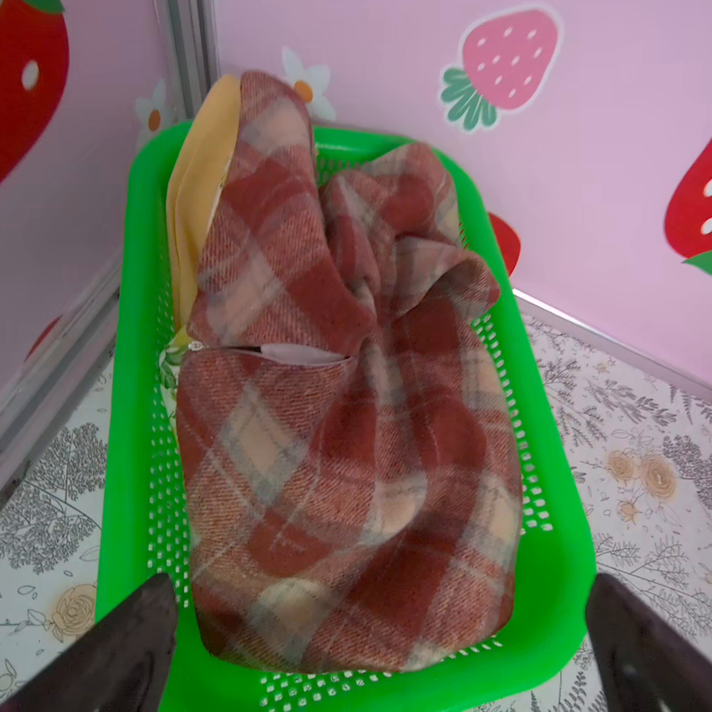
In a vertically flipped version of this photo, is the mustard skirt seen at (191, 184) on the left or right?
left
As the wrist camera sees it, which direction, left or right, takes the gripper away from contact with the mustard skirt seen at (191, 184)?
right
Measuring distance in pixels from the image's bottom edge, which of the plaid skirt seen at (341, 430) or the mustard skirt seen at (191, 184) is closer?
the plaid skirt
